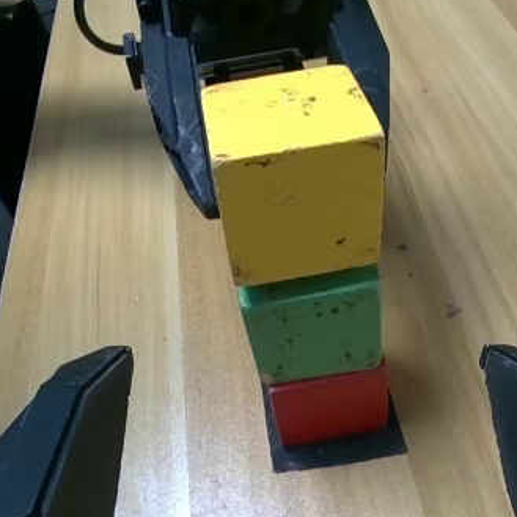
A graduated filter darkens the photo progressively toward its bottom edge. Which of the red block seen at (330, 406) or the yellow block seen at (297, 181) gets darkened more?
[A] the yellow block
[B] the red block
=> [B]
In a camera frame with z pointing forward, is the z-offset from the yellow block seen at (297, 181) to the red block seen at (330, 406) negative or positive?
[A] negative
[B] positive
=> [B]
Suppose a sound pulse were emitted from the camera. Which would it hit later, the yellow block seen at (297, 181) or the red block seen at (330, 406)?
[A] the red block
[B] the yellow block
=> [A]
